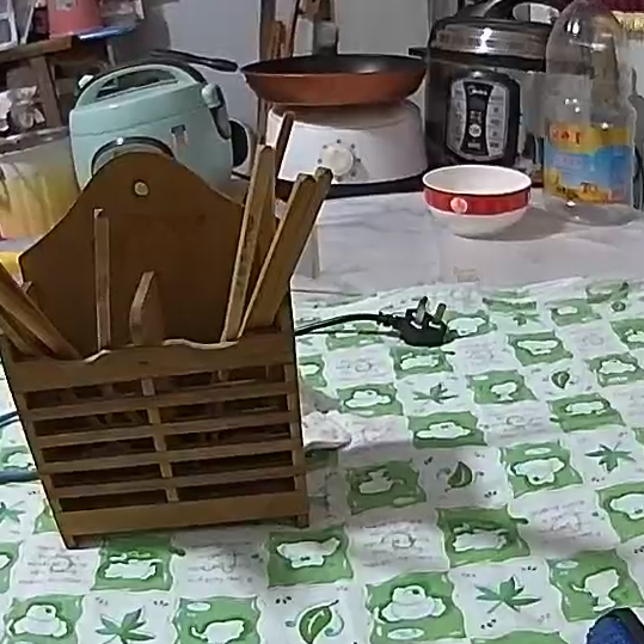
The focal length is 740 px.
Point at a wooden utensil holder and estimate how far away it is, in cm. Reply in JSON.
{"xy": [148, 439], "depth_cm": 37.5}
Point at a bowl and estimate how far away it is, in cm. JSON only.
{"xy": [479, 201], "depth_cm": 72.0}
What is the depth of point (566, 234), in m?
0.736
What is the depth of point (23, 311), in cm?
32.3
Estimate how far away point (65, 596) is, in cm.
36.4
